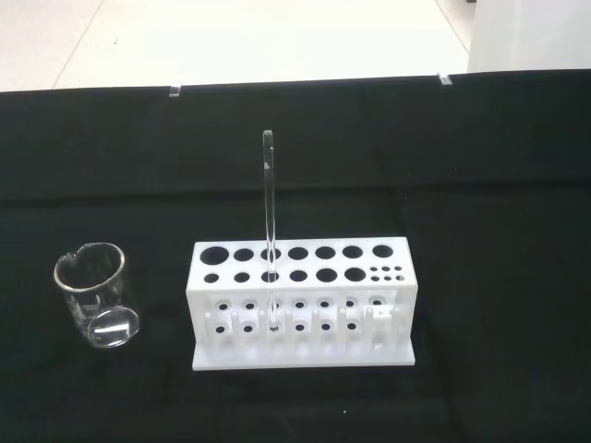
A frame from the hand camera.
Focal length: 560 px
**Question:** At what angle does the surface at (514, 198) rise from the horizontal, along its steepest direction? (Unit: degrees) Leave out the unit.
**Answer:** 0

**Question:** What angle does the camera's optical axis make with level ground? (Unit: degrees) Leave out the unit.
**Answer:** 41

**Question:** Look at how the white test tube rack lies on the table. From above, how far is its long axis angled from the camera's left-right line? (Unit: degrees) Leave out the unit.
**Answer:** 1

